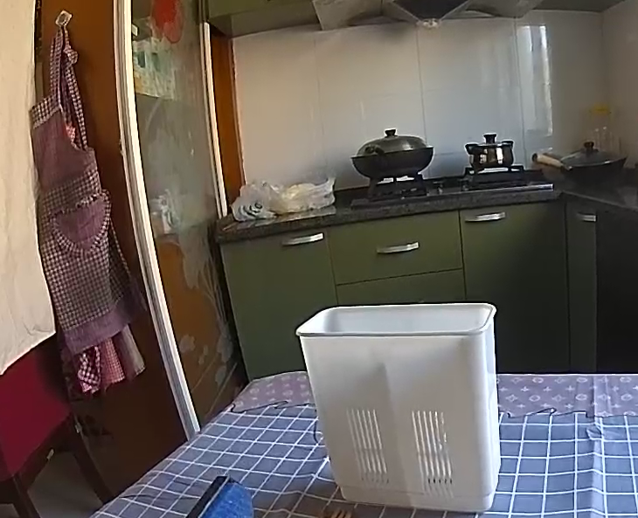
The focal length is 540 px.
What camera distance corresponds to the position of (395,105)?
2349 millimetres

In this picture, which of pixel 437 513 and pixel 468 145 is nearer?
pixel 437 513

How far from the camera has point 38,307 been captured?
1313 millimetres

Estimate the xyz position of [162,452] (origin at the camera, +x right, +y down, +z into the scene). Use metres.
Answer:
(-0.511, 0.568, 1.558)

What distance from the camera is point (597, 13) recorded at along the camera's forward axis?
2.17 m

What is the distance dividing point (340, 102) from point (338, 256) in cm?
81.0

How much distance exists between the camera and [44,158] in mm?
1360

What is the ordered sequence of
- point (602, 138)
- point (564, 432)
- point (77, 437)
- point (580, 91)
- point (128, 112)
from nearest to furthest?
1. point (564, 432)
2. point (128, 112)
3. point (77, 437)
4. point (602, 138)
5. point (580, 91)

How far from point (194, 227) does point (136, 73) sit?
0.58 m

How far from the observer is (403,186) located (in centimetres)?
216.2

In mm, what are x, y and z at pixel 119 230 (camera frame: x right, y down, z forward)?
(-552, -91, 1408)

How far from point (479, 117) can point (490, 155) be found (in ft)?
1.11

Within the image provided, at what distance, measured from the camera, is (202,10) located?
6.513 ft

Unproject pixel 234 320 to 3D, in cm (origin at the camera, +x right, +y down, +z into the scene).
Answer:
(-32.6, 22.3, 203.8)

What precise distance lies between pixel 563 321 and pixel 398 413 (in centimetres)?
178.0

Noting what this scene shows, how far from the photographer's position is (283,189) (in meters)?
2.17

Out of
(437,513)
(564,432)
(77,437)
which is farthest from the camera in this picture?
(77,437)

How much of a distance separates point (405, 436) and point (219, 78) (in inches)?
82.71

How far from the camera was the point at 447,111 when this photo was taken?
7.648 feet

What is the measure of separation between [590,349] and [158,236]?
58.79 inches

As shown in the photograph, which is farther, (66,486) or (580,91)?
(580,91)

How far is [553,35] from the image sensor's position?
222.2 centimetres

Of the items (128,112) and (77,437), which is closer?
(128,112)
